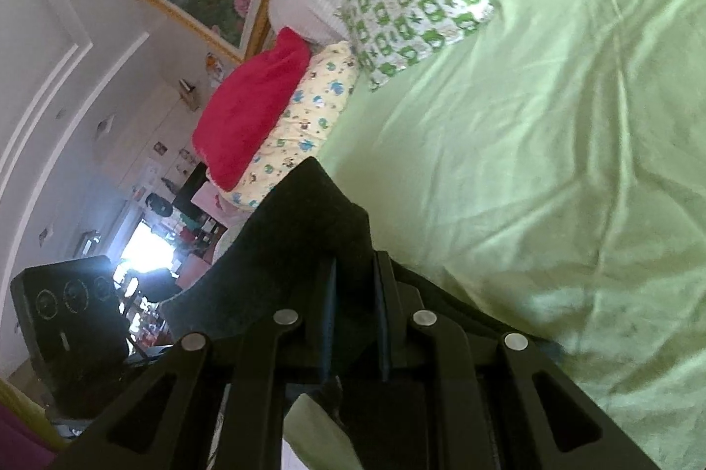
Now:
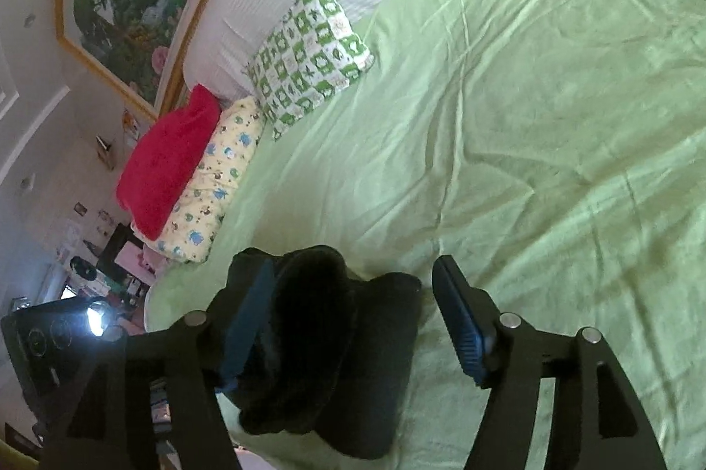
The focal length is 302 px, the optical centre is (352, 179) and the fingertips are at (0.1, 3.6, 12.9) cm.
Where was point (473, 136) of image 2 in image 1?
[646, 145]
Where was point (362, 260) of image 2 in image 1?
[480, 279]
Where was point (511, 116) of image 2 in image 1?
[697, 132]
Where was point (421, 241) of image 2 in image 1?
[569, 285]
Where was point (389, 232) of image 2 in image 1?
[520, 249]
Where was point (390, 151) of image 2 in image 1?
[524, 131]
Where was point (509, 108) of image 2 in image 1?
[693, 118]
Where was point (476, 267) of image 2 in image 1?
[637, 353]
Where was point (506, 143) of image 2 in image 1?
[692, 171]
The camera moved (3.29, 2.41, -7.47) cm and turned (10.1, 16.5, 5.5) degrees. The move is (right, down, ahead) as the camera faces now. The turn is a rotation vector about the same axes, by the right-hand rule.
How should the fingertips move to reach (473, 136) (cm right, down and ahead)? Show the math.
In image 1: (646, 145)
Lens distortion: too large to triangulate
Estimated depth: about 23.4 cm
Right of the camera: about 10.1 cm
Down from the camera: about -3.5 cm
From the fingertips = (right, down, depth) - fingertips = (10.1, -3.5, 23.4) - (0.1, 3.6, 12.9) = (10.0, -7.1, 10.5) cm
If I closed now, would that point be between the fingertips? no
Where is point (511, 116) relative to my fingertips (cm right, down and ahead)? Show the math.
In image 1: (697, 132)
Lens distortion: too large to triangulate
Estimated depth: about 20.5 cm
Right of the camera: about 12.3 cm
Down from the camera: about -4.8 cm
From the fingertips = (right, down, depth) - fingertips = (12.3, -4.8, 20.5) - (0.1, 3.6, 12.9) = (12.2, -8.4, 7.6) cm
If I closed now, would that point be between the fingertips? no
